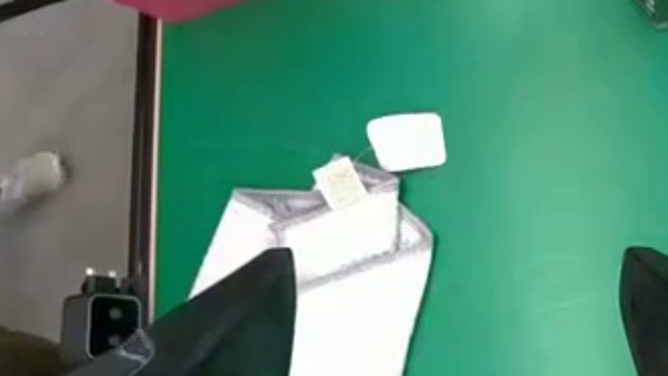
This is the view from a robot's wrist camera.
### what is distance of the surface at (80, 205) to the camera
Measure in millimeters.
1729 mm.

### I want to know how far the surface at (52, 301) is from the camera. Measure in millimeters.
Its depth is about 1695 mm.

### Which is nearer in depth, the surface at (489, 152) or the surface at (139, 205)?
Looks like the surface at (489, 152).

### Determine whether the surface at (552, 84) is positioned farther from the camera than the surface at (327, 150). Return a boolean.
False

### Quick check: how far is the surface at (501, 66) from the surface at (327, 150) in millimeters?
Straight line: 131 mm.

